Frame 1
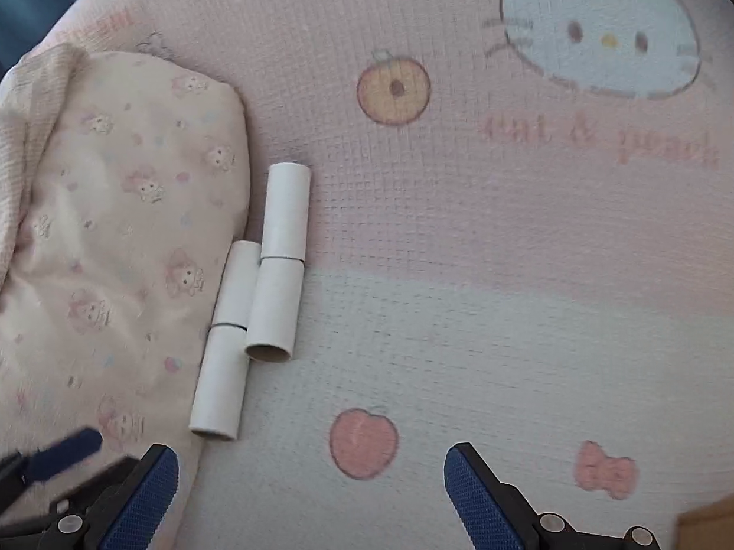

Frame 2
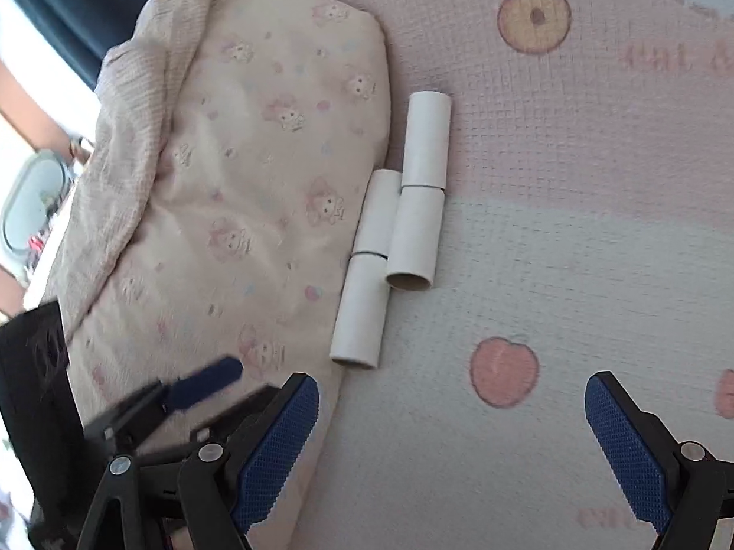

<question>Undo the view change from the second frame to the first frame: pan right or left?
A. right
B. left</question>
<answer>B. left</answer>
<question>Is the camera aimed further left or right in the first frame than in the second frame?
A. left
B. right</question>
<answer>B. right</answer>
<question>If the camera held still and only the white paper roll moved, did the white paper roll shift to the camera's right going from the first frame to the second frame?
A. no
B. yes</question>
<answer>B. yes</answer>
